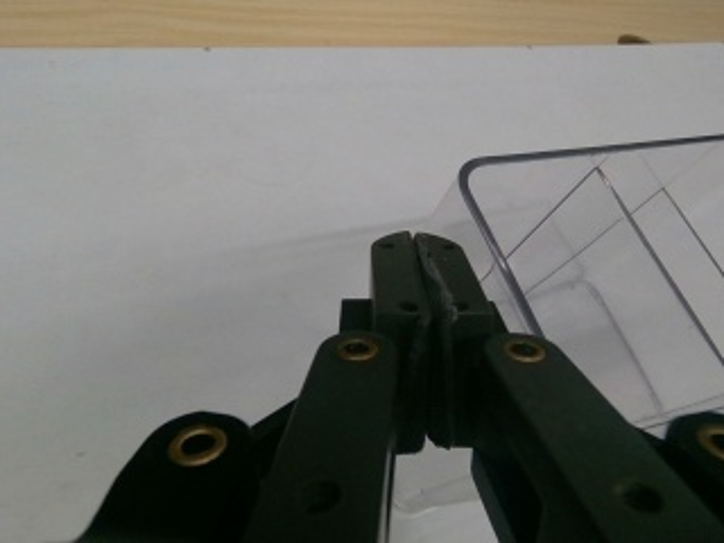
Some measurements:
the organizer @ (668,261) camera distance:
10 inches
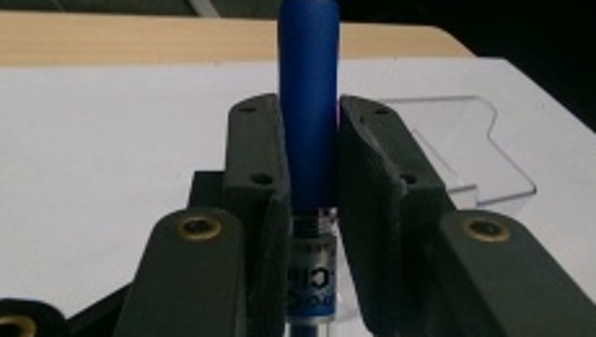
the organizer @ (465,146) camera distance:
13 inches
